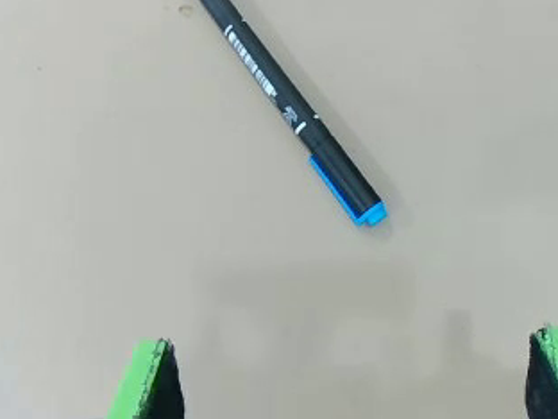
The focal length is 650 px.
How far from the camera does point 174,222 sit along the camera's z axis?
253mm

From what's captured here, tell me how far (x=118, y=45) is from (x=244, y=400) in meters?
0.155

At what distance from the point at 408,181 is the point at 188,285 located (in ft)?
0.305

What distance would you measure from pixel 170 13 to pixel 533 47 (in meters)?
0.149

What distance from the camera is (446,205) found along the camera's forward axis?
9.14 inches

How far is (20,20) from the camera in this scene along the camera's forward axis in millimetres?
279

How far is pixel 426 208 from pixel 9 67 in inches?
7.69

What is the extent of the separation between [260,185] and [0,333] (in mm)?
134

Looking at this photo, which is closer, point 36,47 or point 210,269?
point 210,269

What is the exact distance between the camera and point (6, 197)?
0.890ft

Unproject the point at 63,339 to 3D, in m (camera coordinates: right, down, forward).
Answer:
(-0.091, 0.055, 0.259)

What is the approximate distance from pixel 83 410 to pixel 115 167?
0.335 feet

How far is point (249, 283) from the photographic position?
245mm

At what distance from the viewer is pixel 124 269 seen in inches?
10.09

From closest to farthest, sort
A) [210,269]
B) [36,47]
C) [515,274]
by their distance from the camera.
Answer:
[515,274]
[210,269]
[36,47]

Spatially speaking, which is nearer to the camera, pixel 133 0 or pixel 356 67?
pixel 356 67

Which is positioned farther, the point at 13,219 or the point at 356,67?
the point at 13,219

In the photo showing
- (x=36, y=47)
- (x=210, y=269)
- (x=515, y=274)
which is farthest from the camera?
(x=36, y=47)

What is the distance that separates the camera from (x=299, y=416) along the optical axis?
23.7 centimetres

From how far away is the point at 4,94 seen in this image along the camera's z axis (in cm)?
27.7

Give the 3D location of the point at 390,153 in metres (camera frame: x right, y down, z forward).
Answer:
(0.041, -0.021, 0.238)

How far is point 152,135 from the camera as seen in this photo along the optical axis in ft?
0.850

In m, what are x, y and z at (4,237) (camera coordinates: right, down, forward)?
(-0.121, 0.013, 0.270)
